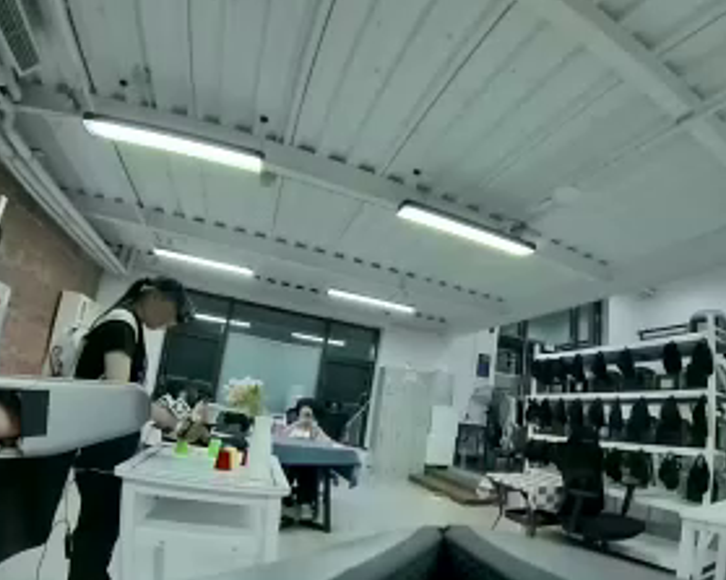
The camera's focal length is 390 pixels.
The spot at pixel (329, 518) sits 312 cm from the camera.
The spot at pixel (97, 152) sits 344 cm from the camera.
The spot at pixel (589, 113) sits 203 cm from the camera.
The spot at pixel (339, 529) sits 320 cm from the camera.
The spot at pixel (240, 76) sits 242 cm from the camera.
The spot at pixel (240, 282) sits 566 cm from the camera.
